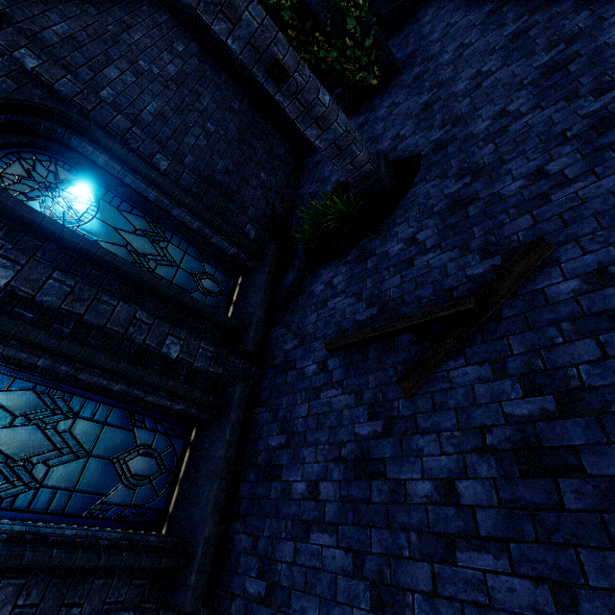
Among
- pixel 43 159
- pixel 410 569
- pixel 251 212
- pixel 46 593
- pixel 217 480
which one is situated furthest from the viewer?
pixel 251 212

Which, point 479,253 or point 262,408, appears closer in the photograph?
point 479,253

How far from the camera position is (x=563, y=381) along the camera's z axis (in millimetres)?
2328

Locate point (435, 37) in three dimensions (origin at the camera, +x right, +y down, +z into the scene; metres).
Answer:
(2.91, -6.11, 6.97)

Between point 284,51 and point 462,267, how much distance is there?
3.43 m

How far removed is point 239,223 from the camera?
6.18 metres

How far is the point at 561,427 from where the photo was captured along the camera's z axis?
7.24 feet

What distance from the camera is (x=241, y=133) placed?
7488 mm

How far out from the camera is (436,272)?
3.69 meters

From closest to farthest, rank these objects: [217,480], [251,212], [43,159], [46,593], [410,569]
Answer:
[410,569], [46,593], [217,480], [43,159], [251,212]

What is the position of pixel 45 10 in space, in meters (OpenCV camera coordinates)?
(-4.07, -4.63, 4.79)

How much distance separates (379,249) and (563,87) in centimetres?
283

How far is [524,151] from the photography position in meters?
3.65

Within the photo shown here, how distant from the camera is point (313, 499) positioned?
336 cm

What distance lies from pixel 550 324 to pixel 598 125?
2.28m

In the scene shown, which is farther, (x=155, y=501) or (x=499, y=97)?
(x=499, y=97)

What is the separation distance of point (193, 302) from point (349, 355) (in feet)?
7.86

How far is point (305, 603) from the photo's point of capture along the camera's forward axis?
2.88m

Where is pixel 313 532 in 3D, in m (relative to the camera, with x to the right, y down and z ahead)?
(0.06, 2.32, 3.17)

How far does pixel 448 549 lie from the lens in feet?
7.63

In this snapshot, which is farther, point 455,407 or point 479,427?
point 455,407

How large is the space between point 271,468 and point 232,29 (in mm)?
5435

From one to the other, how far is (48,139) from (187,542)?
5.65 metres
